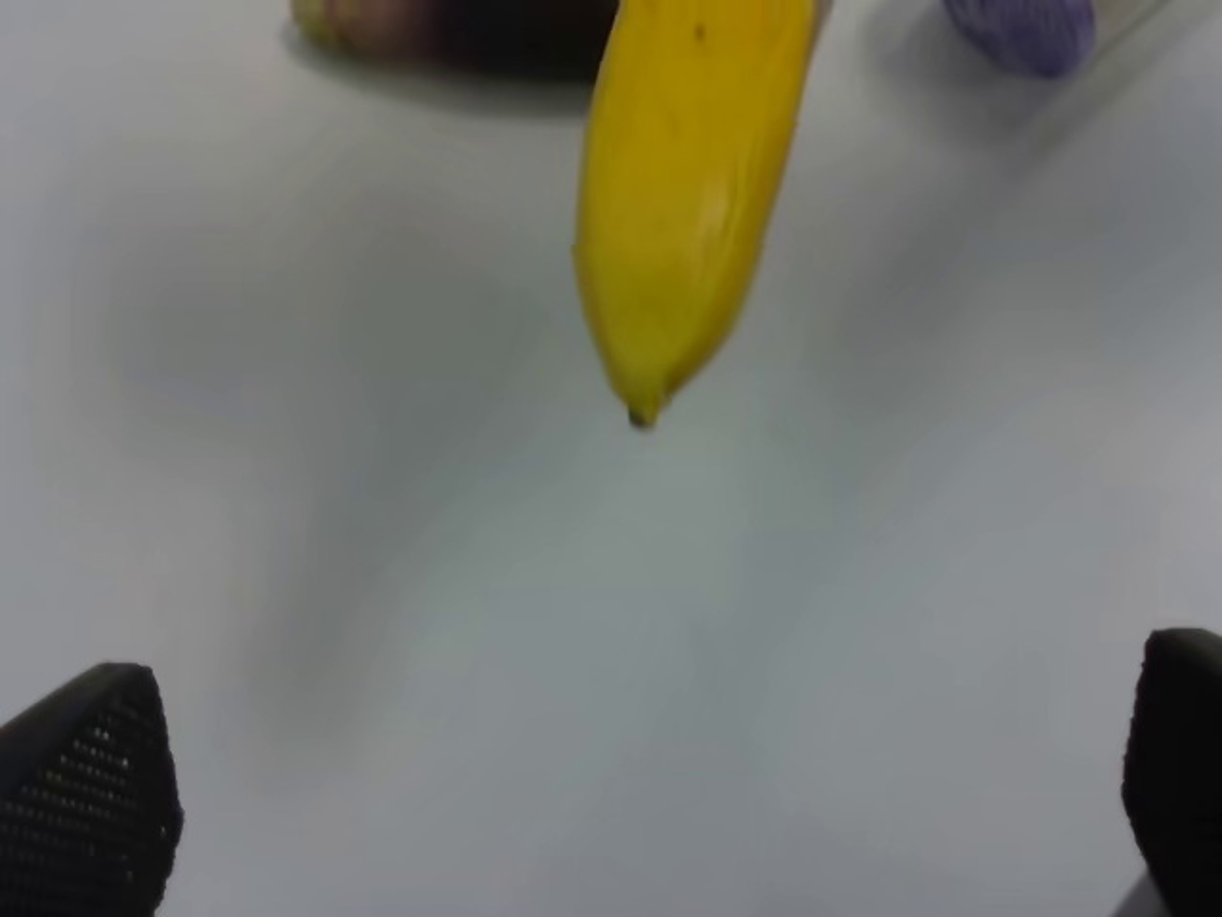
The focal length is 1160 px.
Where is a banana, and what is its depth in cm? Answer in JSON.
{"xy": [701, 77], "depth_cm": 16.0}
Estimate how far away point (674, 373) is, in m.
0.156
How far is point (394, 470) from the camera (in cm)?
39.4
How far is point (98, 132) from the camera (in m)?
0.434
